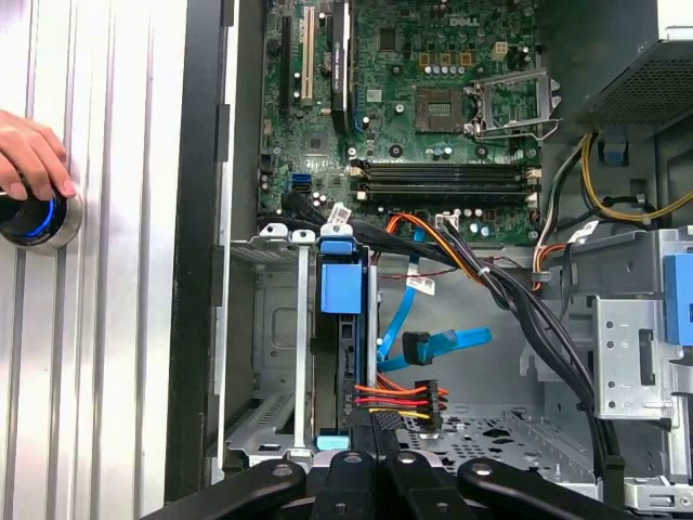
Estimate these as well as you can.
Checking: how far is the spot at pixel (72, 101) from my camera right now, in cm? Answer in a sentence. The spot at pixel (72, 101) sits 41.3 centimeters from the camera.
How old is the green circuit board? The photo can't tell me how old the circuit board is.
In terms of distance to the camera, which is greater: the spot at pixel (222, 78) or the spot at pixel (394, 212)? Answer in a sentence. In this photo, of the spot at pixel (222, 78) and the spot at pixel (394, 212), the more distant one is the spot at pixel (394, 212).
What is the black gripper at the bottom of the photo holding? It doesn't appear to be holding anything, though its tips are close to the computer's parts and I can't tell if they touch.
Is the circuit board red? No, it's green.
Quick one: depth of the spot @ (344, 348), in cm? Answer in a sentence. From the look of it, the spot @ (344, 348) is 23.2 centimeters from the camera.
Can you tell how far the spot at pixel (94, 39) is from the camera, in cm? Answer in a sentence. In this image, the depth of the spot at pixel (94, 39) is roughly 41.7 centimeters.
